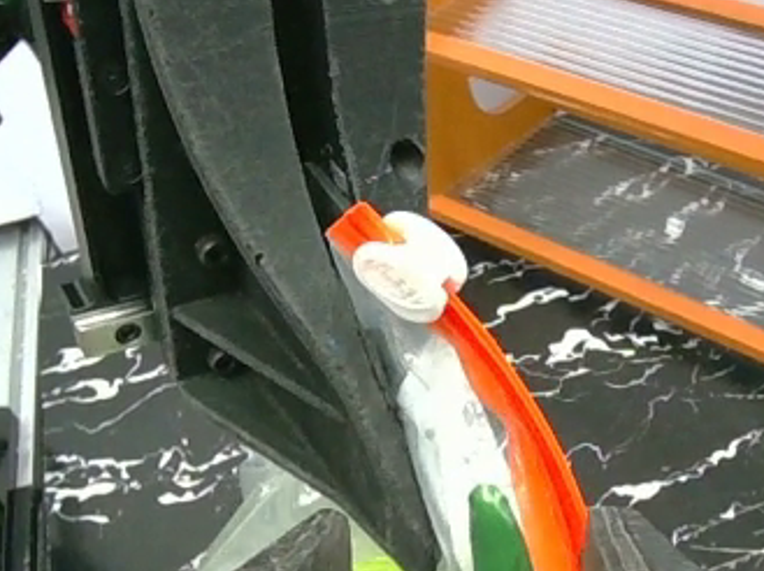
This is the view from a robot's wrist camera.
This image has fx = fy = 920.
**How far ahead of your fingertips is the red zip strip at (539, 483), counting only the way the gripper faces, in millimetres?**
12 mm.

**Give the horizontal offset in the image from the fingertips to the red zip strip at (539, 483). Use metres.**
0.012 m to the right.

